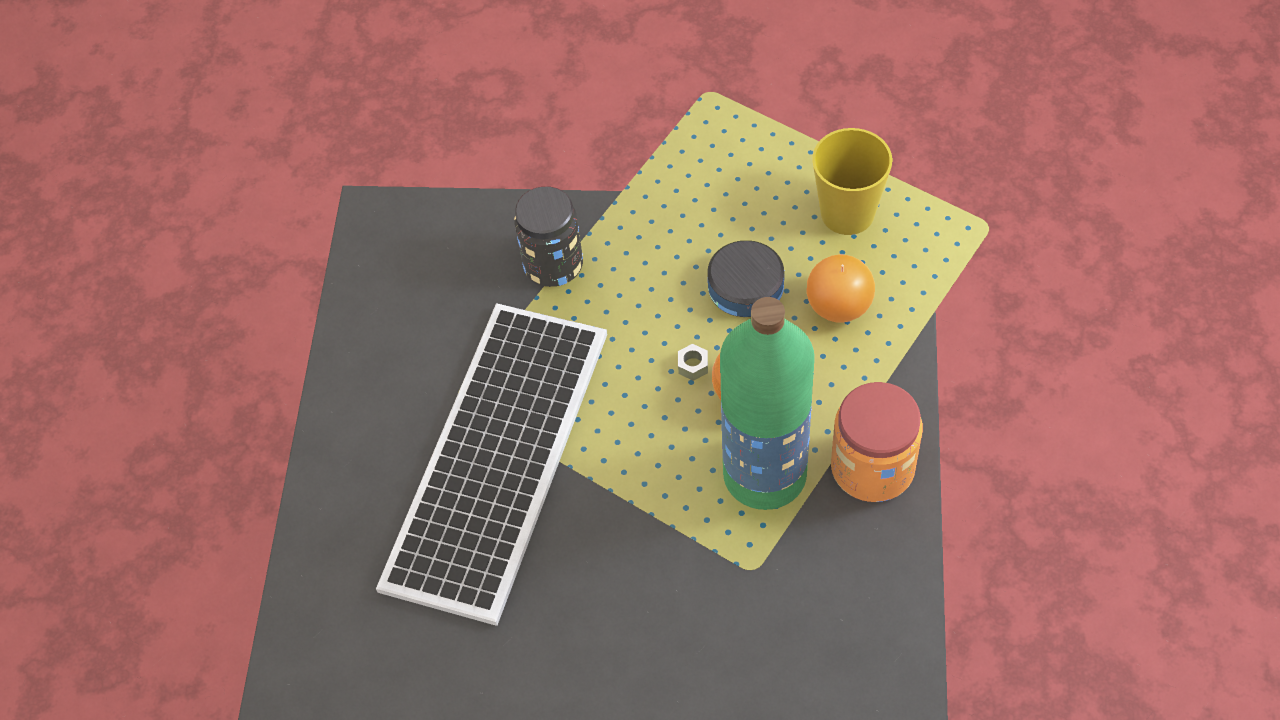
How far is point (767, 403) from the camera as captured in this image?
1.55 m

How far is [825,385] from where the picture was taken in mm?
1809

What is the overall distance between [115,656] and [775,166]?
1382 millimetres

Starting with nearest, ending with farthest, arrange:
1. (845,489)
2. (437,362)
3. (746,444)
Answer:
(746,444) → (845,489) → (437,362)

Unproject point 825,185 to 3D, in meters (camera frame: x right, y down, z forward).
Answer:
(0.203, -0.191, 1.832)

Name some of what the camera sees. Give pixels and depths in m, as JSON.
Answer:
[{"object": "bottle", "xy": [766, 407], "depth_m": 1.553}, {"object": "cup", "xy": [850, 169], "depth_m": 1.908}]

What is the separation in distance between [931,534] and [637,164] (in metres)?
1.51

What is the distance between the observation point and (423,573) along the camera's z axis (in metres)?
1.71

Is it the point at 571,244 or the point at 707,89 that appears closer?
the point at 571,244

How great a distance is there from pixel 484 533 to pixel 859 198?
0.55 meters

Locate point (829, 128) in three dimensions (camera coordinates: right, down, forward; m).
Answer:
(0.351, -0.429, 3.111)

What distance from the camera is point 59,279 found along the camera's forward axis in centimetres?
302.9

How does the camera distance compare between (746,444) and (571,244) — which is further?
(571,244)

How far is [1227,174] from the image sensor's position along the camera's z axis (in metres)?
3.01

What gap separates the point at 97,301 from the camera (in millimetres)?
2999

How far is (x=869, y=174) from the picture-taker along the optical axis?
1900 millimetres

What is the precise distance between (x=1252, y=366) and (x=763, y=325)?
5.250 feet

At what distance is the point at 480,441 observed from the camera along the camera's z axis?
5.842 ft
